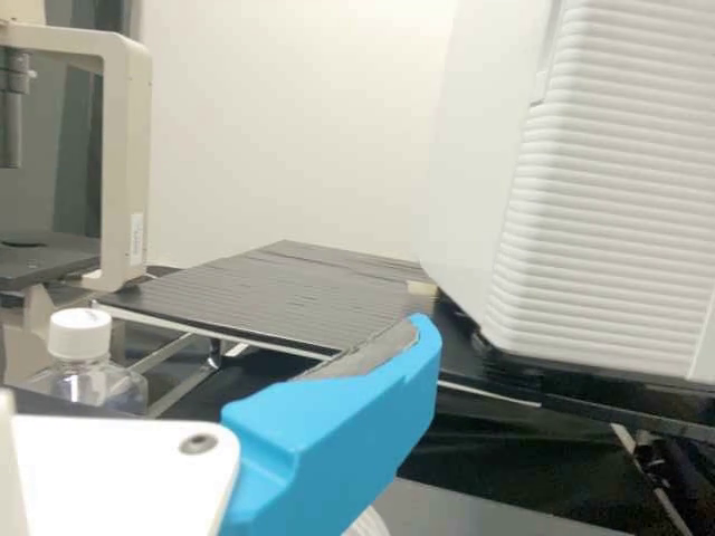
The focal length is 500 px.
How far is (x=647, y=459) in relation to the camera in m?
0.633

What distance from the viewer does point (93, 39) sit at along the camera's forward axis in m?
0.410

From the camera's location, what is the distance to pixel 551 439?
0.682 m

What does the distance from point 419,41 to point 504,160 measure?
0.779 metres

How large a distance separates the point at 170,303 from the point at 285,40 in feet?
2.677

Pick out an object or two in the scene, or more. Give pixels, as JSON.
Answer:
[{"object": "dish", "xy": [369, 523]}]

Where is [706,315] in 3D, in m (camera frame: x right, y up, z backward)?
(0.220, -0.030, -0.319)

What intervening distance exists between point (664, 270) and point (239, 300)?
1.230 feet

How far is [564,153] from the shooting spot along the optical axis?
0.303 metres

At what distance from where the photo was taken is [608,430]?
738mm

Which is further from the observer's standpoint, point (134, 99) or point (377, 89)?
point (377, 89)

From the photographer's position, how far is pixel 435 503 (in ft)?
0.775

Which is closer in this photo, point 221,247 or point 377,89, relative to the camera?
point 377,89

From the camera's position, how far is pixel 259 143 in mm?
1146

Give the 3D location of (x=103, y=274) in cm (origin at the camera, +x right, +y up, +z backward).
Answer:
(-23.4, -0.6, -46.8)

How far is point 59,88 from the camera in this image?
1.116 meters

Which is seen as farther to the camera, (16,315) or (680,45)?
(16,315)

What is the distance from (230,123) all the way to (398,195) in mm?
419
